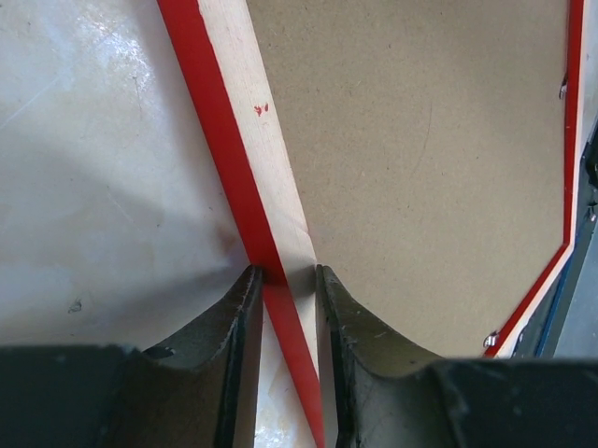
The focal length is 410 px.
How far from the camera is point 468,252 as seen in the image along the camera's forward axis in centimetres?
27.2

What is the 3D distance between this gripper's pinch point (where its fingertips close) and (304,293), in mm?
12

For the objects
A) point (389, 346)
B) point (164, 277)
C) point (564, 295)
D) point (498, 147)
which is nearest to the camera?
point (389, 346)

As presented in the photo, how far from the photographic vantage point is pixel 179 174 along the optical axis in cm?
12.9

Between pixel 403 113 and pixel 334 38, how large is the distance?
5.7cm

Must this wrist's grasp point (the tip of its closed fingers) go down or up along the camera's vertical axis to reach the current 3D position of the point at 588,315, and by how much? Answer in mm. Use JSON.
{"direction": "down", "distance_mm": 110}

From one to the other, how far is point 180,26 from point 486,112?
0.21 metres

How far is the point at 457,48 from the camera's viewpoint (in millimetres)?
222

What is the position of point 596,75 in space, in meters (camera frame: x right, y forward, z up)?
(0.302, 0.413, 0.151)

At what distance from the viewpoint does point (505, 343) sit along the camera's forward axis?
1.086ft

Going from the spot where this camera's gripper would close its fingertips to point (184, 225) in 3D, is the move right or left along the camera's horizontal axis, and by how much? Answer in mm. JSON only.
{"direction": "left", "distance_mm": 34}

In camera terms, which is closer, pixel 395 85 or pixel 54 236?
pixel 54 236

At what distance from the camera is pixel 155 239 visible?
0.13 m

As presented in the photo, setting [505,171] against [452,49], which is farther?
[505,171]

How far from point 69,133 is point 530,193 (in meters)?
0.34

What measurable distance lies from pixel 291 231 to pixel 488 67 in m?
0.19

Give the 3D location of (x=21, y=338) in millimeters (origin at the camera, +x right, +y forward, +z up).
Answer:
(-75, 106, -31)

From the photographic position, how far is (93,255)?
116 millimetres

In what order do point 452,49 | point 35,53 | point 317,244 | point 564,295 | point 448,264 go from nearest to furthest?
point 35,53, point 317,244, point 452,49, point 448,264, point 564,295

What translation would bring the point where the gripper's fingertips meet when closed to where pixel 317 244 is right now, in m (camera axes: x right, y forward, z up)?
(0.011, 0.022, 0.011)

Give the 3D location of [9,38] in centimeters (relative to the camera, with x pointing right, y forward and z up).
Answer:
(-6.9, 9.4, 4.4)

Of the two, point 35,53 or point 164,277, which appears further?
point 164,277

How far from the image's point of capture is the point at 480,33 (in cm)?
23.8

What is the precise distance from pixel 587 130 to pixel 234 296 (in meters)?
0.47

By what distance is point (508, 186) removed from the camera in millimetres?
300

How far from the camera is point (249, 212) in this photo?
0.14m

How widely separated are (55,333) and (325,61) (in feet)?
0.43
